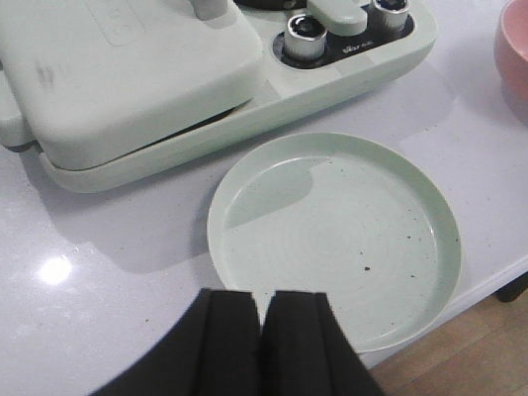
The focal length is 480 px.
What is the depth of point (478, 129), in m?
0.445
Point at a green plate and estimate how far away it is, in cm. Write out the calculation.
Position in the image: (329, 213)
Edges: (218, 188), (455, 282)
Size in the image = sqrt((455 - 218)**2 + (282 - 188)**2) = 255 px
Actual size ~ 18.4 cm
Distance = focal length * actual size / size in the image = 480 * 18.4 / 255 = 34.6 cm
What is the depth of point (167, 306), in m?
0.337
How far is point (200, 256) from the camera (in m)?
0.359
